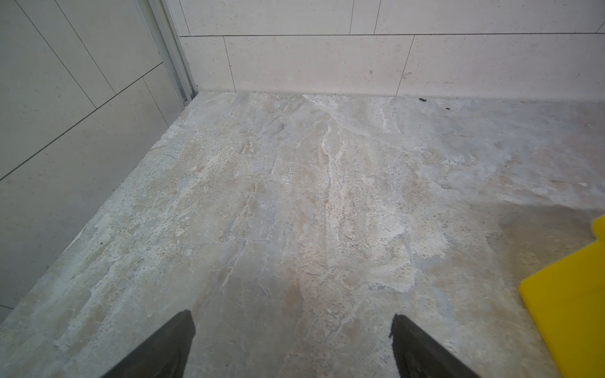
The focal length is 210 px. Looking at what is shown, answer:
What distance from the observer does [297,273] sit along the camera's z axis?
17.2 cm

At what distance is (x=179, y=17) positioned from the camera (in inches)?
13.62

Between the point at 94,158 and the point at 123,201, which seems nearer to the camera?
the point at 123,201

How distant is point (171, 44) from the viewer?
1.172ft

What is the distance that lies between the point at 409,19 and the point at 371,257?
333 millimetres

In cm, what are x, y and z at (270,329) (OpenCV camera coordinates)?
(-1.7, 8.8, 14.9)

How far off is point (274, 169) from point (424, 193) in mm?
162

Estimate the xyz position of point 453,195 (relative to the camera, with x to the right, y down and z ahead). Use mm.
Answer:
(160, 0, 214)

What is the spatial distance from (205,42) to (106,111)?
190mm

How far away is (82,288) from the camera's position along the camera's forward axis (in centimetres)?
17.2

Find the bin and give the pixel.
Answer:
(569, 311)

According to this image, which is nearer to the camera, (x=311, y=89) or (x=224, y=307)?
(x=224, y=307)

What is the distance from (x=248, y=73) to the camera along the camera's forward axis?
0.390 metres

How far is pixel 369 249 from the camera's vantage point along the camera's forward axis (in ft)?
0.599

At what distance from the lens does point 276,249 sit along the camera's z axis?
7.31 inches

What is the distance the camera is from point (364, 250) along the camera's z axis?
0.182 metres
